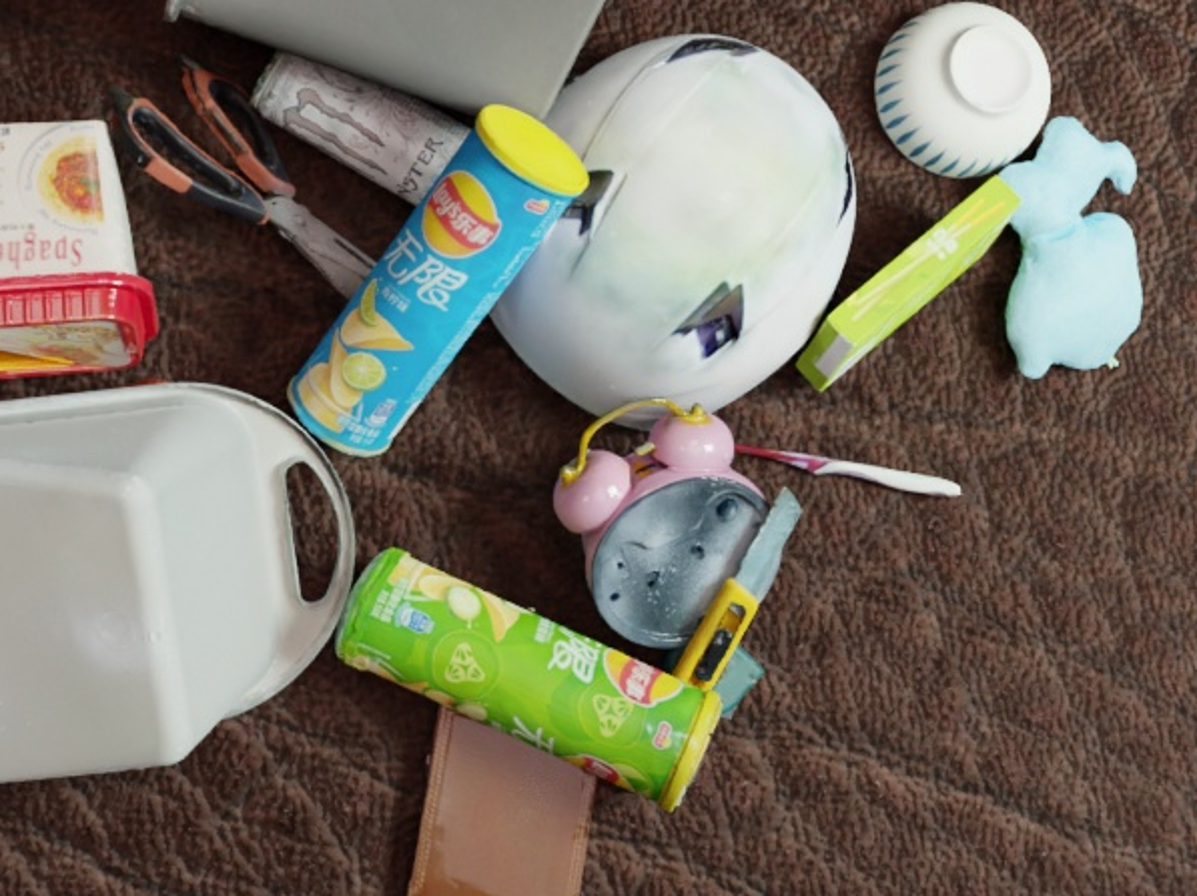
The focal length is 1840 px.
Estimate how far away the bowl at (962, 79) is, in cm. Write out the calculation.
Edges: (873, 87), (1051, 87)
Physical span across the line of sight ~ 11.7 cm
Apparent span = 1051 - 873 = 178 px
Depth = focal length * physical span / apparent span = 1840 * 11.7 / 178 = 120.9 cm
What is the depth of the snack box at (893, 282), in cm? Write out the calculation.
Edges: (801, 373), (1015, 192)
Physical span across the line of sight ~ 17.6 cm
Apparent span = sqrt((1015 - 801)**2 + (373 - 192)**2) = 280 px
Depth = focal length * physical span / apparent span = 1840 * 17.6 / 280 = 115.7 cm
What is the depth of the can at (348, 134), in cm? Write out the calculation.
Edges: (264, 69), (444, 168)
Physical span across the line of sight ~ 12.4 cm
Apparent span = sqrt((444 - 264)**2 + (168 - 69)**2) = 205 px
Depth = focal length * physical span / apparent span = 1840 * 12.4 / 205 = 111.3 cm
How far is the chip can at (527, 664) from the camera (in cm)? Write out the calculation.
Edges: (351, 598), (703, 757)
Physical span across the line of sight ~ 22.2 cm
Apparent span = sqrt((703 - 351)**2 + (757 - 598)**2) = 386 px
Depth = focal length * physical span / apparent span = 1840 * 22.2 / 386 = 105.8 cm
